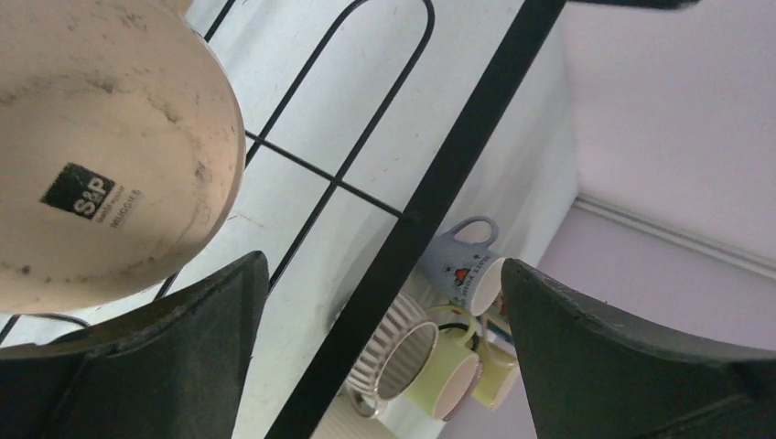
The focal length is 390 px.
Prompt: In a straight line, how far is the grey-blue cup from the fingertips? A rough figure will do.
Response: 10 inches

